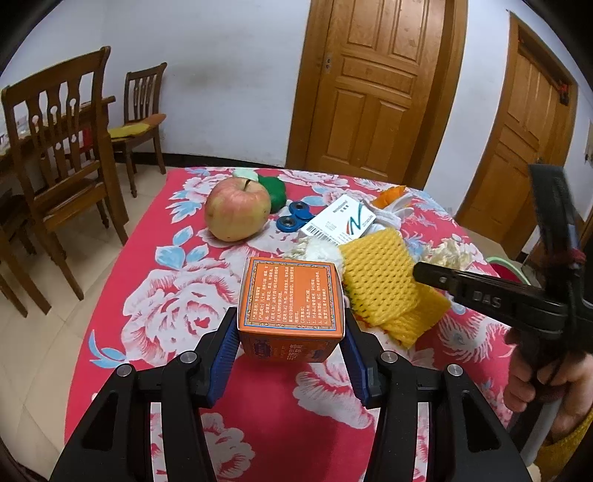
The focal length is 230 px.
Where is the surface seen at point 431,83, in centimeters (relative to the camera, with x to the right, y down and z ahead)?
(97.4, -117.8, 102.5)

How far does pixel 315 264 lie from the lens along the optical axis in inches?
4.82

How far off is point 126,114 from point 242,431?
2093mm

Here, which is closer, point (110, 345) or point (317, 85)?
point (110, 345)

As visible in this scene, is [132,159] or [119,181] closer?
[119,181]

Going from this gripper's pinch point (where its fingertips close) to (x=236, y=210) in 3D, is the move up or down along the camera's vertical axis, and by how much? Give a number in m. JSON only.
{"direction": "up", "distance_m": 0.077}

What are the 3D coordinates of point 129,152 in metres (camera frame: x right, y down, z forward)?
(-1.049, -0.656, 1.101)

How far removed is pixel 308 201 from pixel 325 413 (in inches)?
11.53

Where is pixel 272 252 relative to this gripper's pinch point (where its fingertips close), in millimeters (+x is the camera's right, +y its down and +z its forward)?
(-21, -36, 121)

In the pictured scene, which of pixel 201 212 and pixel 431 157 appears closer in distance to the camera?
pixel 201 212

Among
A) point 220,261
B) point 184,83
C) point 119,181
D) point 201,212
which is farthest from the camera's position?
point 119,181

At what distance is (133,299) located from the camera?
181 mm

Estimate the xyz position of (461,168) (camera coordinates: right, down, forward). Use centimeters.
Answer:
(117.7, -58.8, 117.8)

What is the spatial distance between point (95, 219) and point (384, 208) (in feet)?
5.595

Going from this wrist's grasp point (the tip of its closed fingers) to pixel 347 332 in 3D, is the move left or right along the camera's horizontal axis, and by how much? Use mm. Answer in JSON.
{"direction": "right", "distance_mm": 25}

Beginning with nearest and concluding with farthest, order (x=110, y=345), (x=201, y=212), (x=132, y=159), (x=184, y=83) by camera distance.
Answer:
(x=110, y=345) < (x=201, y=212) < (x=184, y=83) < (x=132, y=159)

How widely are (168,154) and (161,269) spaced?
189.4 centimetres

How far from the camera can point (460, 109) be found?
0.929m

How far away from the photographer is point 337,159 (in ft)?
5.432

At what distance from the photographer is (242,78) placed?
1.158 m

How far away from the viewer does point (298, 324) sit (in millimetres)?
98

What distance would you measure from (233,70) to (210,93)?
0.243 meters

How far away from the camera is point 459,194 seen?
1.301m

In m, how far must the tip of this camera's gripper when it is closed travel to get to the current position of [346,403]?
0.089

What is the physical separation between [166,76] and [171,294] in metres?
1.890

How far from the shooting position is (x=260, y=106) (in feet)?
4.215

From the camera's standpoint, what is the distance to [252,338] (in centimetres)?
9.8
